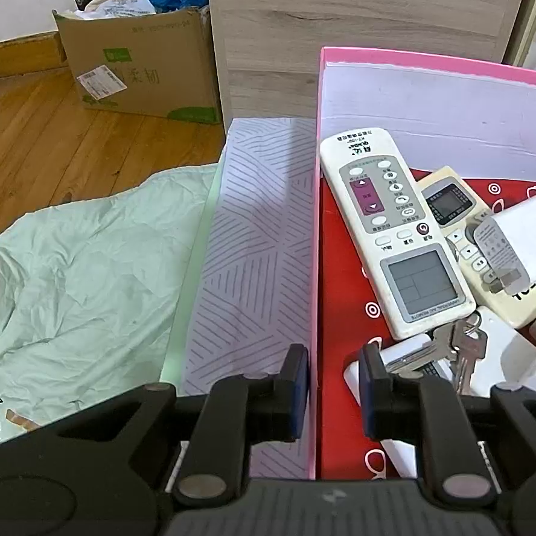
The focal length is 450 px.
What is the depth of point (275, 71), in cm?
66.6
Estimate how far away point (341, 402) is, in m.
0.217
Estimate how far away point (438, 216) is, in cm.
28.8
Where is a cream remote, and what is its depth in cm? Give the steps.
Pixel: (417, 282)
Edge pixels: (355, 245), (430, 212)
Size in the image = sqrt((430 - 355)^2 + (245 - 212)^2) = 82 px
Physical size ≈ 4.9 cm
Distance from the camera = focal length * physical size / size in the image = 450 * 4.9 / 82 = 26.9 cm
